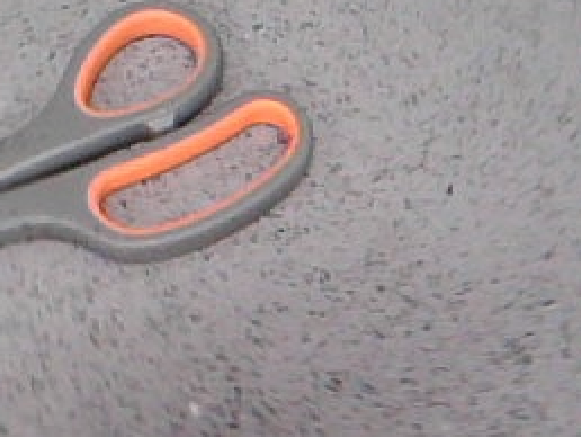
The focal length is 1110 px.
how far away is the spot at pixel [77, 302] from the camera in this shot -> ~11.6 inches
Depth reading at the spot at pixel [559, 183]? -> ~12.7 inches
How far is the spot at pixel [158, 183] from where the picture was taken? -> ~12.3 inches
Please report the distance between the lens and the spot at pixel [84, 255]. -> ~11.9 inches
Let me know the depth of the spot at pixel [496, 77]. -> ~13.3 inches
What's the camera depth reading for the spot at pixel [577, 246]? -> ~12.4 inches
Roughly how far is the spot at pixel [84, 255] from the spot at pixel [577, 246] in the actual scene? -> ~5.4 inches
